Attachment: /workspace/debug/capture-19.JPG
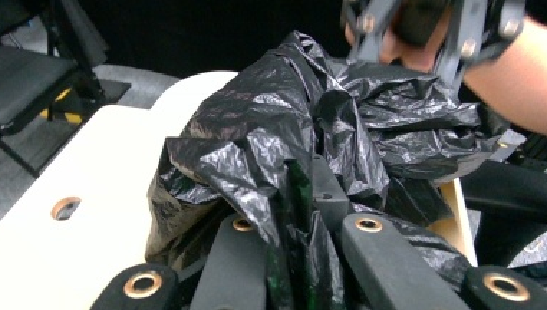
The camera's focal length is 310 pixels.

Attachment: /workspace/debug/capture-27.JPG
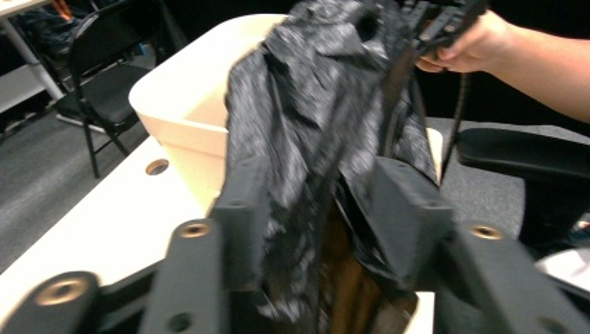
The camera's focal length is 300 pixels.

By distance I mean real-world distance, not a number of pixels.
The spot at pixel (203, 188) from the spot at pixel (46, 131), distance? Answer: 88.8 inches
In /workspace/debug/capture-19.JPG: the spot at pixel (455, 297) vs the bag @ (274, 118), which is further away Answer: the bag @ (274, 118)
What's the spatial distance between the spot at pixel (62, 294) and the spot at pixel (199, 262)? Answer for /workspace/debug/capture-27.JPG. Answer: 1.0 inches
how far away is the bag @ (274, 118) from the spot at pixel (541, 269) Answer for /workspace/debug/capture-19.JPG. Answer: 20.9 inches
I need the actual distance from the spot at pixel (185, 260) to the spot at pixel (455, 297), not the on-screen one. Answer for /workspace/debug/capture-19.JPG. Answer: 2.9 inches
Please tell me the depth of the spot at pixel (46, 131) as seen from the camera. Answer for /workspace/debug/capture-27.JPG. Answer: 74.6 inches
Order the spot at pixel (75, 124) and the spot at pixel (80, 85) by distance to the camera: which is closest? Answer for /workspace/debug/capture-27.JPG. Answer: the spot at pixel (80, 85)
